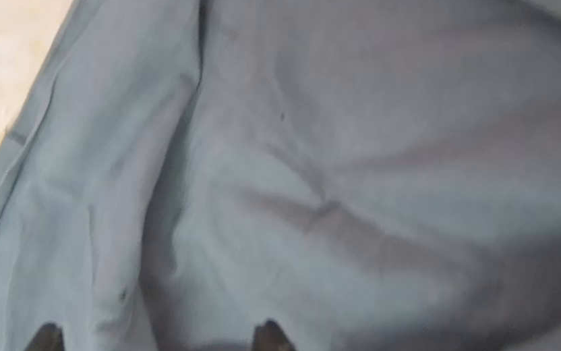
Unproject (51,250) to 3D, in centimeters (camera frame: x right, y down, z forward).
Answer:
(-11.5, 3.7, 21.7)

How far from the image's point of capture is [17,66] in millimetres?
224

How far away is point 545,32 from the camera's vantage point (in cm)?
19.4

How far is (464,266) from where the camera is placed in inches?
7.94

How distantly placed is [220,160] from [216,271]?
1.78 inches

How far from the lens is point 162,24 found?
195 mm

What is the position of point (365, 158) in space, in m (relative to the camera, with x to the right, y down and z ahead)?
(0.032, -0.008, 0.204)

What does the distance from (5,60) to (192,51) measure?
0.118m

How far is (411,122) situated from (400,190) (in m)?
0.026

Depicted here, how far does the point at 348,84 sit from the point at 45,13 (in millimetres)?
163

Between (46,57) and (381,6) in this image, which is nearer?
(381,6)

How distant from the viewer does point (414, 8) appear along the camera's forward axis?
7.81 inches

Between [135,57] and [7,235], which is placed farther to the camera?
[7,235]

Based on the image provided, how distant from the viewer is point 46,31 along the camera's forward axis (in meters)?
0.221

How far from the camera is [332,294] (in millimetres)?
204

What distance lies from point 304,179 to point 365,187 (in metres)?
0.024

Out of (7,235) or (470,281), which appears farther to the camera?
(7,235)

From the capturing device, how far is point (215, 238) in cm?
20.8

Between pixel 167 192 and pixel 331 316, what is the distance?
0.271 ft

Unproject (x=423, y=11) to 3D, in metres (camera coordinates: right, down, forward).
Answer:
(0.055, -0.064, 0.198)

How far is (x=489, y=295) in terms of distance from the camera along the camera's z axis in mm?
201
